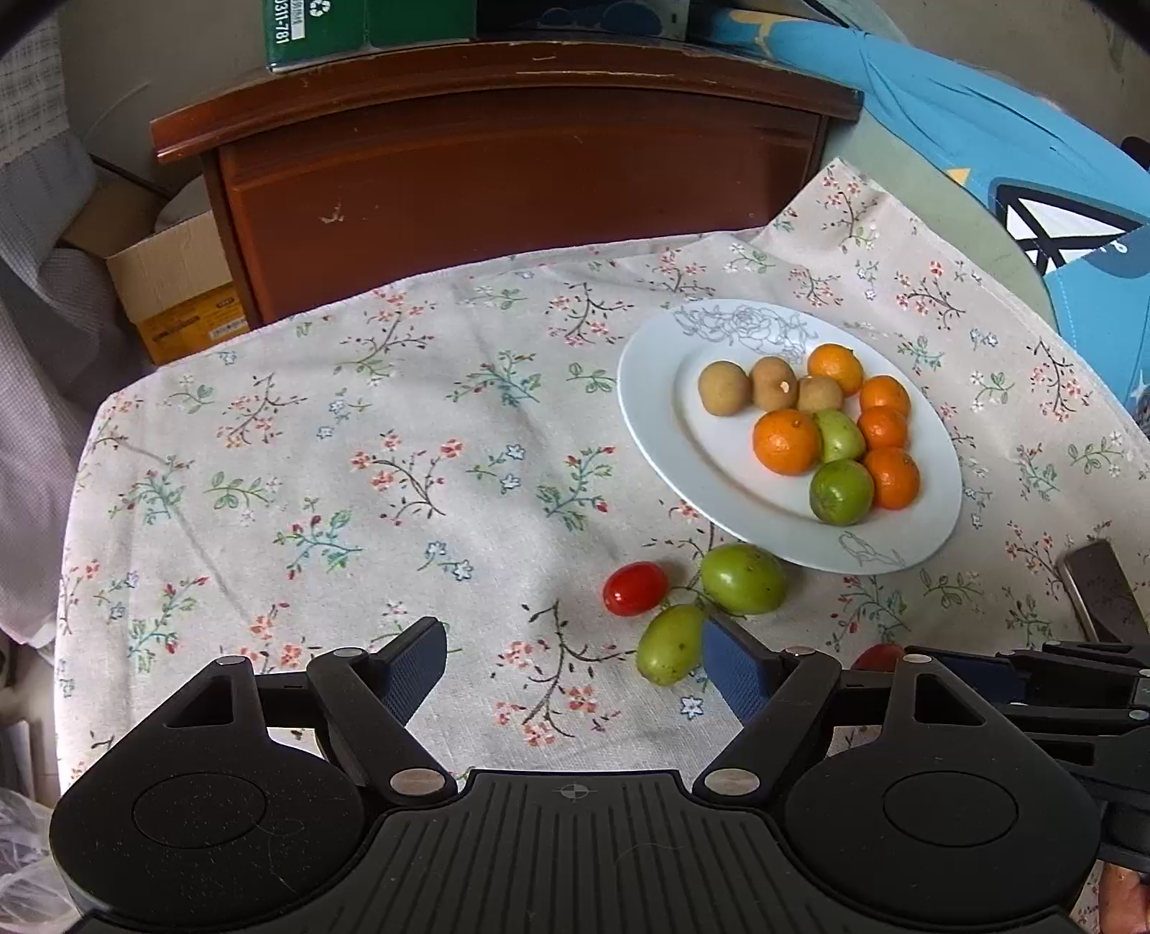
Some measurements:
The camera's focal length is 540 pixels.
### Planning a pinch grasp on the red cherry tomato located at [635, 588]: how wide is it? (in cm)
3 cm

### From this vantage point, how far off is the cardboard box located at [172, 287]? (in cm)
33 cm

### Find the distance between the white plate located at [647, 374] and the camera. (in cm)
27 cm

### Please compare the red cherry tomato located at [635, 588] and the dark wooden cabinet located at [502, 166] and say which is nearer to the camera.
the red cherry tomato

